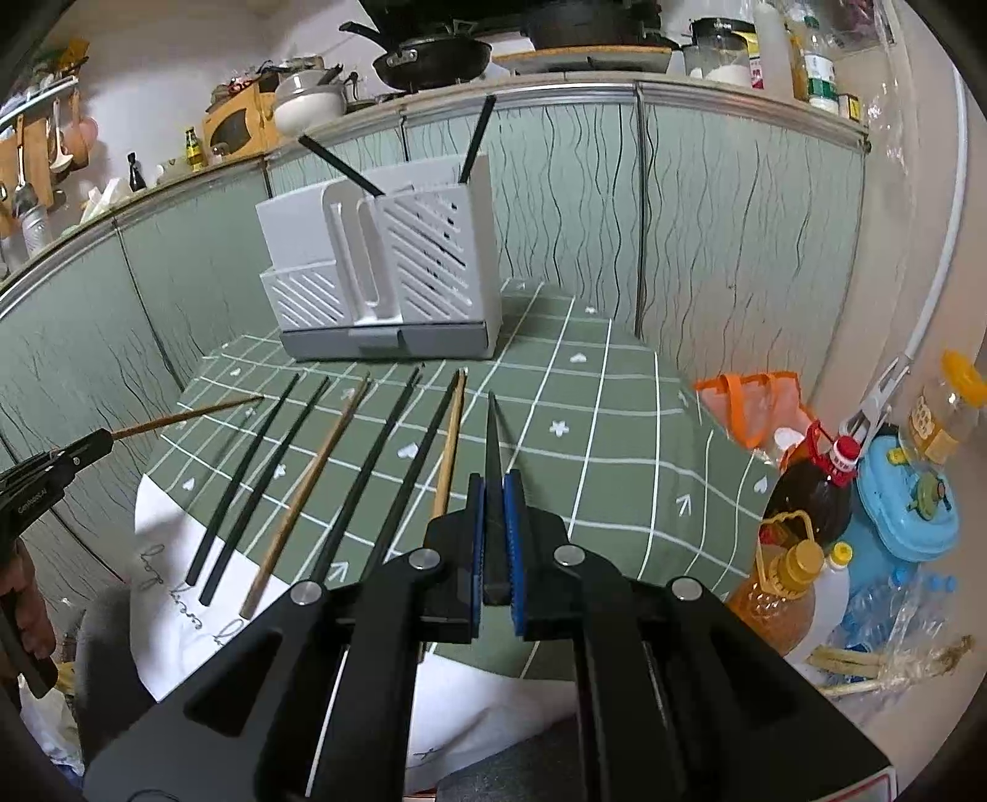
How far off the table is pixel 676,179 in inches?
5.3 inches
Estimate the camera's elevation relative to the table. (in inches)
7.6 inches
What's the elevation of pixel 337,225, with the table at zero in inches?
5.6 inches
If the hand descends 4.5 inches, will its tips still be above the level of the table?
no
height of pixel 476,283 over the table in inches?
3.0 inches
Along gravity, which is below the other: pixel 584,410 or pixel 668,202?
pixel 584,410
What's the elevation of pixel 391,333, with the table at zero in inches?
1.5 inches
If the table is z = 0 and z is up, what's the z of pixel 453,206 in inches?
5.7 inches
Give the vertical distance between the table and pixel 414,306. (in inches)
2.2 inches
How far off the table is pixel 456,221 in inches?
5.2 inches
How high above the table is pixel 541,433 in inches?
0.0 inches
